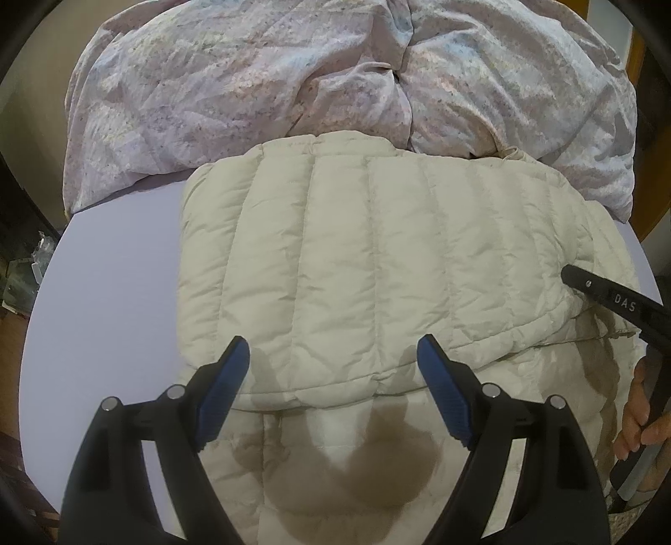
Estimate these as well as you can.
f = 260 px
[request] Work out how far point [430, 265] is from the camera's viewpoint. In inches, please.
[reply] Somewhere near 5.6 inches.
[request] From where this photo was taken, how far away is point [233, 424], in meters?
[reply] I'd estimate 0.129 meters.
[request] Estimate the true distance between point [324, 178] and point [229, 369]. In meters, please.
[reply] Just about 0.137 meters.
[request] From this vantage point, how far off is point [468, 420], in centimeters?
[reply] Approximately 6.3 centimeters.
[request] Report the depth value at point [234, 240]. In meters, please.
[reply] That's 0.147 meters.
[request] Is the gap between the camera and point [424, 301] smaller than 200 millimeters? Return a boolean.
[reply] true
